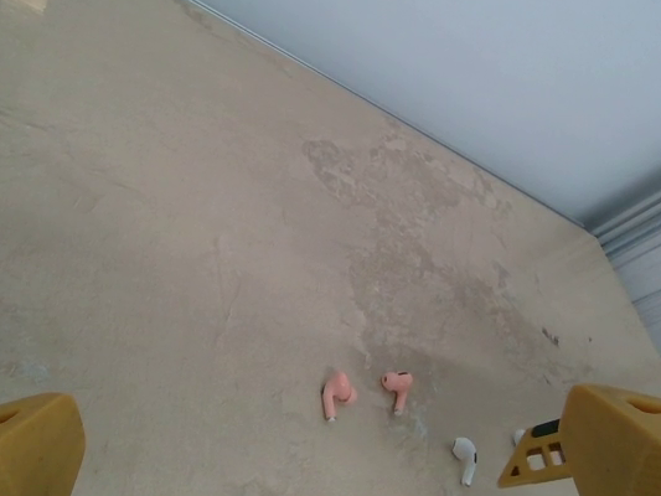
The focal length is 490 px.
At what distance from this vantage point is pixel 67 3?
37.5 centimetres

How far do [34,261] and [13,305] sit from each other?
0.028 meters

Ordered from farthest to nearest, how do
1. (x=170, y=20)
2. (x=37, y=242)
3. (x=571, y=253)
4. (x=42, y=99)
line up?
1. (x=571, y=253)
2. (x=170, y=20)
3. (x=42, y=99)
4. (x=37, y=242)

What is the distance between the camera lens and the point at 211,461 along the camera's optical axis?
0.839ft

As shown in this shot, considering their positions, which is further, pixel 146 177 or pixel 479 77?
pixel 479 77

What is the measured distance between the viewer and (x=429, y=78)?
28.10 inches

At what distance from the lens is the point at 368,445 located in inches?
12.83

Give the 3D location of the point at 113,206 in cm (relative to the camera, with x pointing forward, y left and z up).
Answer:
(30.1, 13.7, 2.6)

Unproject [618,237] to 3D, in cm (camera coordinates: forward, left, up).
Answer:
(93.8, -54.8, 2.1)

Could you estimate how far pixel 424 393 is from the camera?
388 millimetres

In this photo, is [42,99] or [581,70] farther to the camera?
[581,70]

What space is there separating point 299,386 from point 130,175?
0.591ft

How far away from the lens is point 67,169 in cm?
29.4

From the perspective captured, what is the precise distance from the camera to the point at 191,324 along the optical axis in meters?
0.292

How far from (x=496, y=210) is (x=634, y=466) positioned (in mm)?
641

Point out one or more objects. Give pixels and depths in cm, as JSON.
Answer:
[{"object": "white earbud", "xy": [464, 456], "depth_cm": 37.0}, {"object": "pink earbuds", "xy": [337, 396], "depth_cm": 32.7}]

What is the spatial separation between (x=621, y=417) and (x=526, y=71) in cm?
73.8

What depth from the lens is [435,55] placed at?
68.2 centimetres
